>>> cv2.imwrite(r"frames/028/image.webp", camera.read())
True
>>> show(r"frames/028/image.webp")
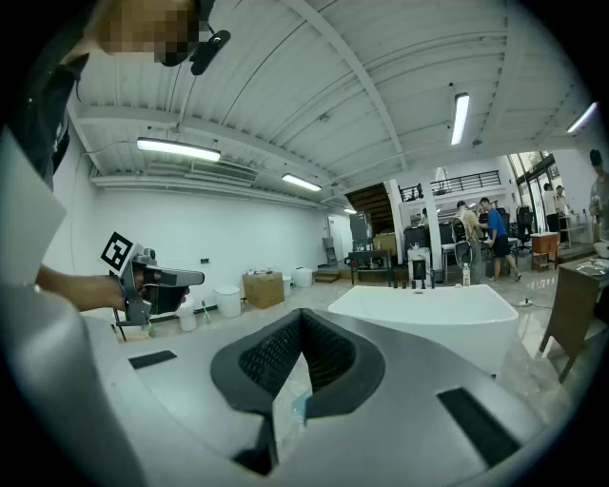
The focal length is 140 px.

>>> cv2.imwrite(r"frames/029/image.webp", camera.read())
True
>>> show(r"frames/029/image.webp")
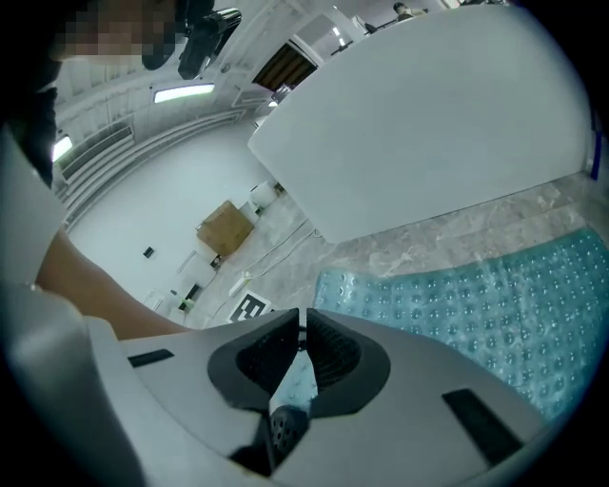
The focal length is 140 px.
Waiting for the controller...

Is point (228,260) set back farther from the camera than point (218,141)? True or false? False
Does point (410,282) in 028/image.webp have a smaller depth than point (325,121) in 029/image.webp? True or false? False
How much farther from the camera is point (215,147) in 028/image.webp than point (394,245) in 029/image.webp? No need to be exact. 145 centimeters
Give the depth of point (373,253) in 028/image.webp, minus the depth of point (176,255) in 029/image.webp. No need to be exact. 119 centimeters
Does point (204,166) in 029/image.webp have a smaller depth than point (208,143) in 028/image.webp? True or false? False
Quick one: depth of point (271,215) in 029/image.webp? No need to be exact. 218 centimeters
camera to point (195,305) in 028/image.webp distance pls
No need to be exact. 237 centimeters
